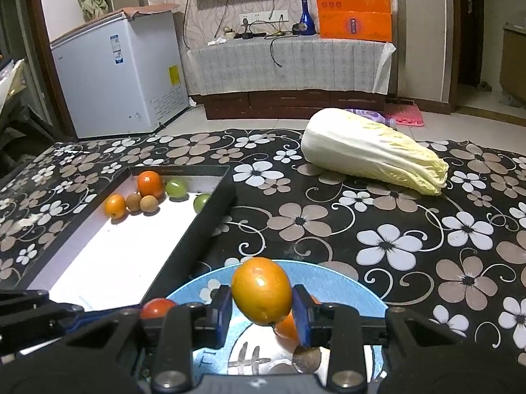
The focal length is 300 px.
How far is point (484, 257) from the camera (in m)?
0.263
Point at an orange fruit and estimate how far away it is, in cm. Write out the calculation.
Position in the image: (260, 284)
Edges: (245, 262), (279, 322)
Apparent size = sqrt((279 - 245)^2 + (322 - 262)^2) = 69 px
True size ≈ 3.3 cm
Depth = focal length * true size / apparent size = 300 * 3.3 / 69 = 14.3 cm
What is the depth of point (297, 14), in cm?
172.0
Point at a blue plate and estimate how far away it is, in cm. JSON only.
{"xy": [254, 351], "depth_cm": 22.2}
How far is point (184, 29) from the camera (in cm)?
198.1
